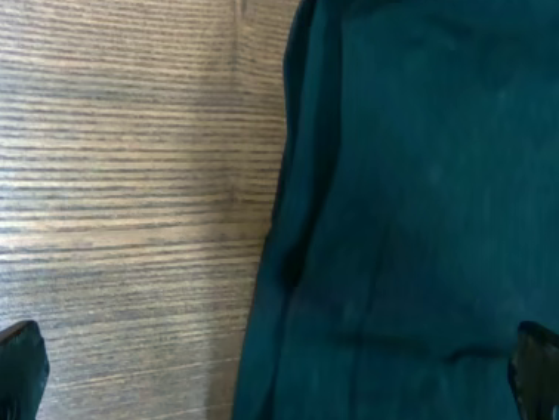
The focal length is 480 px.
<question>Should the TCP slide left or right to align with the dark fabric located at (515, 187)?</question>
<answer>Right!</answer>
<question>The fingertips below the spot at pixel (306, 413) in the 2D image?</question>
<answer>No.</answer>
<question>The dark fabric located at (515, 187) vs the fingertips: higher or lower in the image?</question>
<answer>Higher.</answer>
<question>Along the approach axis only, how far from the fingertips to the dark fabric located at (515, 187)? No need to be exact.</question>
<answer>Approx. 12 centimetres.</answer>
